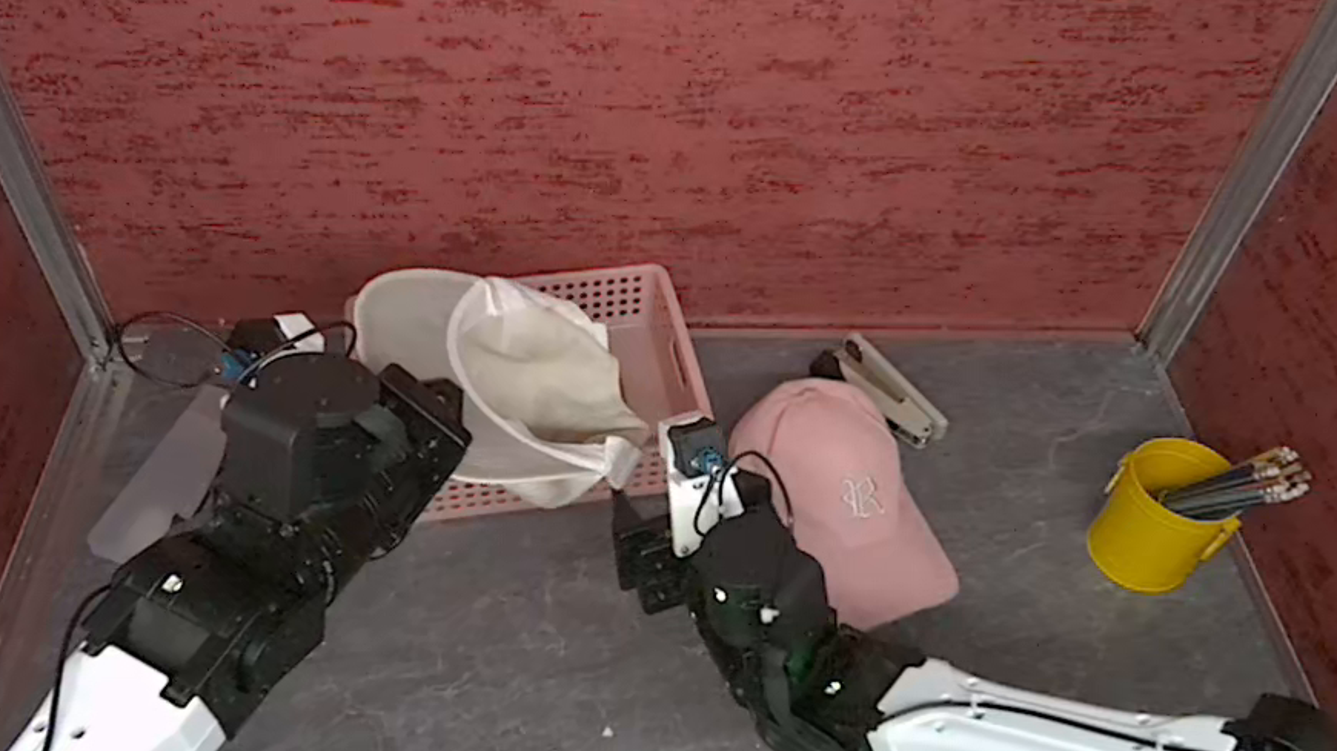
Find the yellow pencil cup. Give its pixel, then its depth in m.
(1139, 542), 0.971 m
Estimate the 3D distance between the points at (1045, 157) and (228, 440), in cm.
90.0
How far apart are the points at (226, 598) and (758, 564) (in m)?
0.292
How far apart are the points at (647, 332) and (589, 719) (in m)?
0.454
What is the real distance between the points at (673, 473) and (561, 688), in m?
0.310
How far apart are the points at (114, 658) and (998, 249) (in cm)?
100.1
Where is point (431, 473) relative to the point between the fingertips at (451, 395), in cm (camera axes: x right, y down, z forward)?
-0.1, 4.8, -9.2
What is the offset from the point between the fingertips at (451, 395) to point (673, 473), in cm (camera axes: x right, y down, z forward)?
14.5, 5.1, 0.2
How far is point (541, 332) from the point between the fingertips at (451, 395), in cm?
15.9
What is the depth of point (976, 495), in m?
1.111
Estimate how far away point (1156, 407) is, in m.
1.204
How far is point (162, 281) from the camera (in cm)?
123.1
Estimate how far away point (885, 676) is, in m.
0.635
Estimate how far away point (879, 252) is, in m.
1.192
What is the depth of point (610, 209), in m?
1.139
